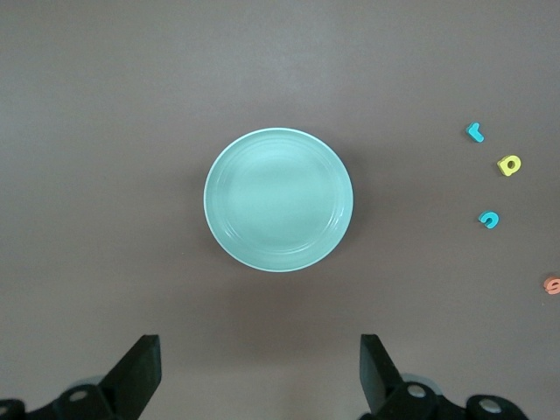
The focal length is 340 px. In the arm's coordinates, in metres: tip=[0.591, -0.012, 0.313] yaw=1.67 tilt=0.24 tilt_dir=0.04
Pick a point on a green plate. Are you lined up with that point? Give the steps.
Green plate: at (278, 199)
Where the gripper would land: (277, 186)
Offset right in the picture: about 0.001 m
Offset up in the picture: about -0.017 m
Picture right, in the arm's axes = (cos(yaw), sin(yaw)) = (cos(1.67), sin(1.67)) = (-0.099, 0.995)
Picture up, in the arm's axes = (-sin(yaw), cos(yaw)) = (-0.995, -0.099)
Move = offset right * picture right + offset up * picture up = 0.001 * (-0.099, 0.995) + (-0.017) * (-0.995, -0.099) = (0.017, 0.003) m
Target = tip + move = (0.591, -0.012) + (0.017, 0.003) = (0.608, -0.009) m
Distance to move = sqrt(0.017^2 + 0.003^2) = 0.017 m
Lined up (within 0.02 m)? 0.017 < 0.02, so yes
